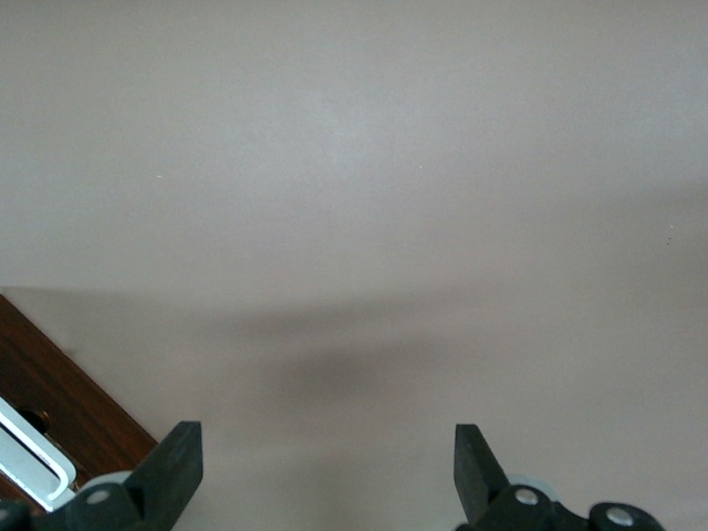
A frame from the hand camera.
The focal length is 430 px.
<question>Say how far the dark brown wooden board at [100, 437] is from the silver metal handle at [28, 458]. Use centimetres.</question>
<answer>11.6 cm</answer>
